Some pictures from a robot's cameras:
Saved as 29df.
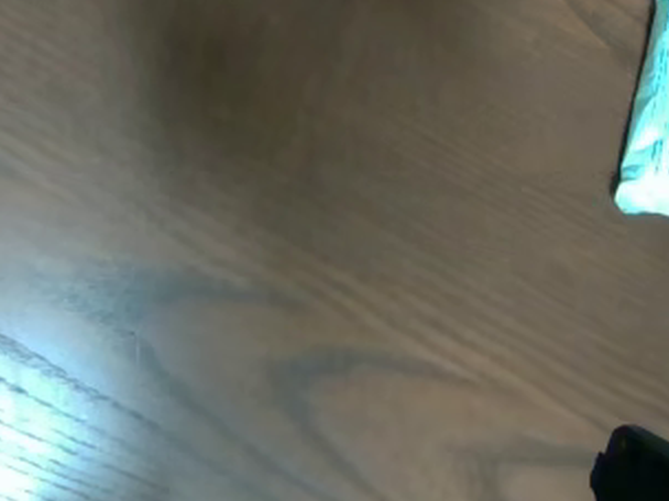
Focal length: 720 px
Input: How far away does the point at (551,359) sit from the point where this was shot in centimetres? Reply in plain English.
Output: I'd estimate 38.2 centimeters.
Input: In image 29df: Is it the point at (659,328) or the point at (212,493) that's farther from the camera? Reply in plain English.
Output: The point at (659,328) is further.
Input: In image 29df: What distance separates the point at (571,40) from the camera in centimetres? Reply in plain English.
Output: Estimated at 37.4 centimeters.
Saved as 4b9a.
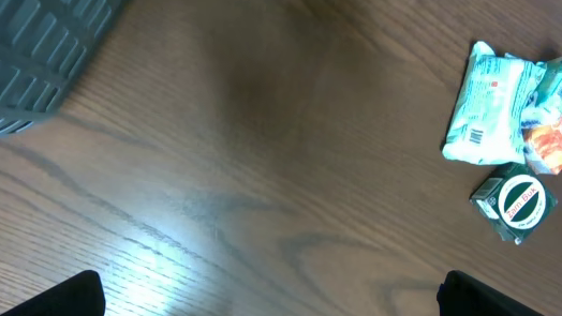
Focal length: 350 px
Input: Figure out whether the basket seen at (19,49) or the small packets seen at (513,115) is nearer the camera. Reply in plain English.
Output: It's the basket.
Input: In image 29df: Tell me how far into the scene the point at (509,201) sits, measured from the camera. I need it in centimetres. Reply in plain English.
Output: 37.0 centimeters, roughly.
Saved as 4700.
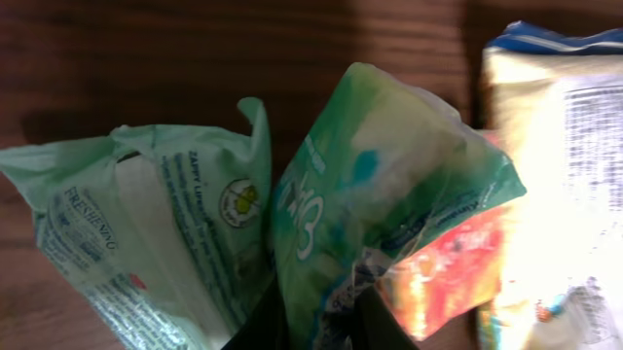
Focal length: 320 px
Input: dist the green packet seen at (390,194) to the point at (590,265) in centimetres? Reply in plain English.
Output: Estimated: 13.8 centimeters.
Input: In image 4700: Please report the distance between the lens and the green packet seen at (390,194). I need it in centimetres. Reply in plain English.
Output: The depth is 6.7 centimeters.
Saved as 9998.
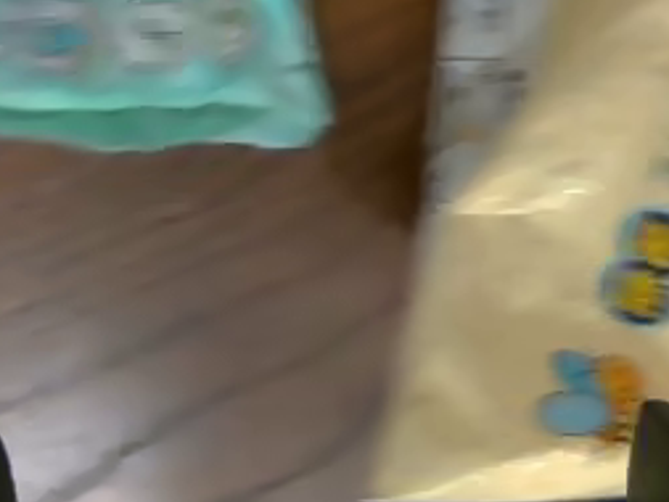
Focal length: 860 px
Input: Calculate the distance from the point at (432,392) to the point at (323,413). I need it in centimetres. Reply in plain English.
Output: It's about 6.5 centimeters.
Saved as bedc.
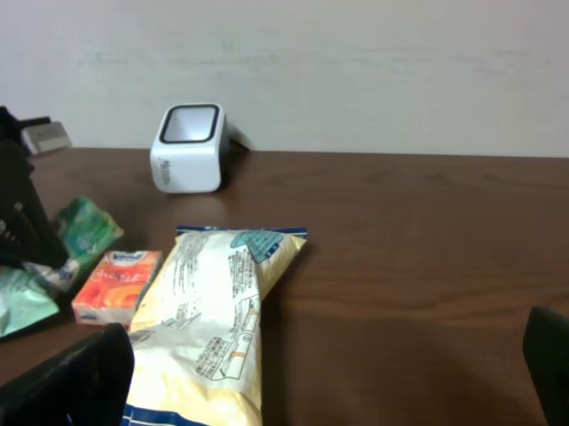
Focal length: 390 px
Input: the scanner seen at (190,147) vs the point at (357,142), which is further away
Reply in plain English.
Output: The point at (357,142) sits farther back.
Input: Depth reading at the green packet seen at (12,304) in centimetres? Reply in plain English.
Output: About 31.7 centimeters from the camera.
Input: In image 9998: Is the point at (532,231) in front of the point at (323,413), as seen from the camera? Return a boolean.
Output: True
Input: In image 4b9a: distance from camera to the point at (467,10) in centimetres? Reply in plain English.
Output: 38.0 centimeters, roughly.
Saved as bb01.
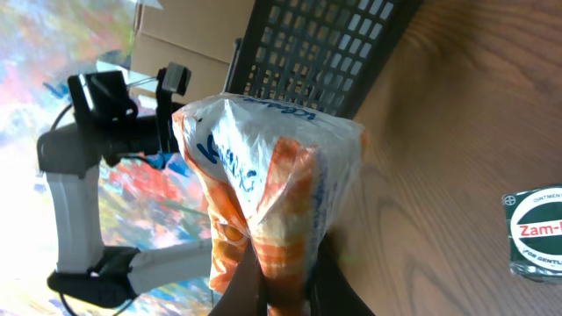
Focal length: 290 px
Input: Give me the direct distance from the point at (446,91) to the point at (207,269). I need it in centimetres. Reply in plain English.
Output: Straight line: 46.5 centimeters.
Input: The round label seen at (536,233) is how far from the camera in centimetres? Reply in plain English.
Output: The round label seen at (536,233) sits about 20.0 centimeters away.
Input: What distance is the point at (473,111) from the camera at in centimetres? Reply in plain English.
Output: 31.4 centimeters or so.
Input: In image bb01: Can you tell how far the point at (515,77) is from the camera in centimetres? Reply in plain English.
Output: About 27.8 centimeters.
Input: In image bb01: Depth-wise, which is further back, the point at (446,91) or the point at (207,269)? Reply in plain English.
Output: That would be the point at (207,269).
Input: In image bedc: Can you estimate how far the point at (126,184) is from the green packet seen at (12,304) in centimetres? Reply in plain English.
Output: It comes to 27.0 centimeters.
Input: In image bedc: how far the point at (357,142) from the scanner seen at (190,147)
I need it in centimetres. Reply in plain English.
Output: About 25.6 centimeters.
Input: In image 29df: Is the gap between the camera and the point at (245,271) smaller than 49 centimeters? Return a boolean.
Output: True
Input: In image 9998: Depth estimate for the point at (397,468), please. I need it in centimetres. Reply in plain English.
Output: The camera is 13.3 centimeters from the point at (397,468).
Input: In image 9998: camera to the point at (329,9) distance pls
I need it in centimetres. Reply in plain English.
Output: Maybe 16.8 centimeters.
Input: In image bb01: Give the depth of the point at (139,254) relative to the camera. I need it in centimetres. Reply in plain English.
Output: The point at (139,254) sits about 51.8 centimeters away.
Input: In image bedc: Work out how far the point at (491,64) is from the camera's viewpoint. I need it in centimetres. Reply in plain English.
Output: Its depth is about 50.2 centimeters.
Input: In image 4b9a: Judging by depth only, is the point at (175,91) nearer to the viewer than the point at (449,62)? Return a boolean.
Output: True
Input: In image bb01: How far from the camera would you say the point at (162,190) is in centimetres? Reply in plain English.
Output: Depth: 114.6 centimeters.
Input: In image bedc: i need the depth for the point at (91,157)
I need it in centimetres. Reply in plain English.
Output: Its depth is about 65.4 centimeters.
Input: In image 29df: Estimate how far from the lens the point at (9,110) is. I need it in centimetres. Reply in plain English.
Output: 30.3 centimeters or so.
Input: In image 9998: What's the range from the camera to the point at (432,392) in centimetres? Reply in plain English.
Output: The point at (432,392) sits about 13.4 centimeters away.
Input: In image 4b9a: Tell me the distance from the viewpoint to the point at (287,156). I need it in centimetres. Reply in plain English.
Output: Its depth is about 34.1 centimeters.
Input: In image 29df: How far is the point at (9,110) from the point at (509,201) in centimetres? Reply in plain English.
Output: About 24.4 centimeters, straight-line.
